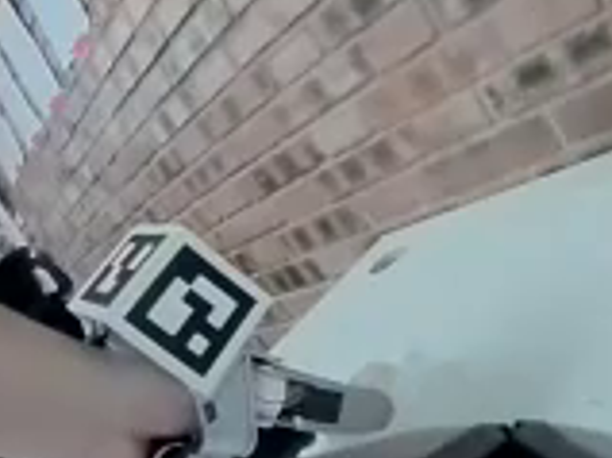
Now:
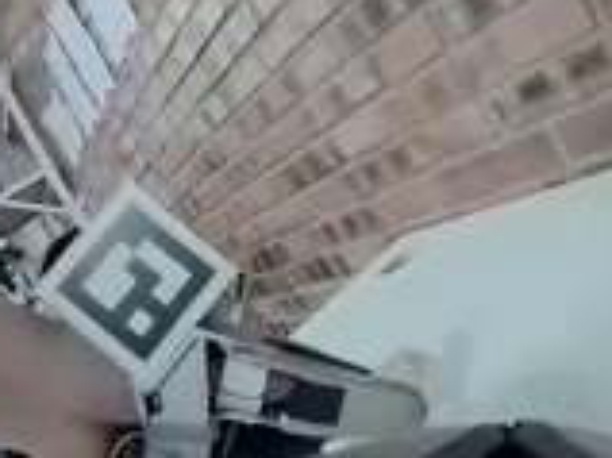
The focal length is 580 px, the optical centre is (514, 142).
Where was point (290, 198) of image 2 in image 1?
[259, 203]
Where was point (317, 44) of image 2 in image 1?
[295, 37]
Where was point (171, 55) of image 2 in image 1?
[126, 57]
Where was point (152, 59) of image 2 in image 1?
[104, 63]
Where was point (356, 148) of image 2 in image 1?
[334, 145]
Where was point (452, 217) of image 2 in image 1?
[442, 211]
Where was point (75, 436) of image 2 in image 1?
[121, 449]
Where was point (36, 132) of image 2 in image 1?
out of view
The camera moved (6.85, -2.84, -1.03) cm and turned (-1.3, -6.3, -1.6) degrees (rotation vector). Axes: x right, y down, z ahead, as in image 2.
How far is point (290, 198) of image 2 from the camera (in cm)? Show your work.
In image 1: (259, 203)
Lens distortion: too large to triangulate
Depth ~ 101.0 cm
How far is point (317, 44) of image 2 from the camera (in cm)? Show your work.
In image 1: (295, 37)
Lens distortion: too large to triangulate
Depth ~ 77.3 cm
